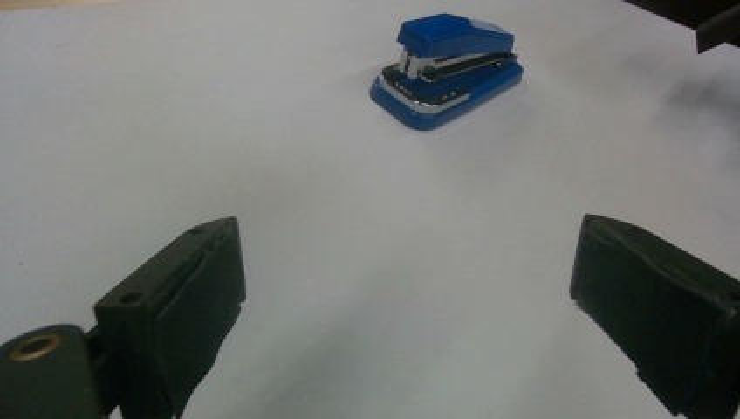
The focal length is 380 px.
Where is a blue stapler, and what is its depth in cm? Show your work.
Position in the image: (458, 67)
Endpoints: (372, 98), (507, 31)
Apparent size = √((507 − 372)² + (98 − 31)²) = 151 px
Real size ≈ 11.3 cm
Distance from the camera = focal length × real size / apparent size = 380 × 11.3 / 151 = 28.4 cm
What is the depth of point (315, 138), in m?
0.232
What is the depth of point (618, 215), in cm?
23.0
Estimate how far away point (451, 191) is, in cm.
22.1
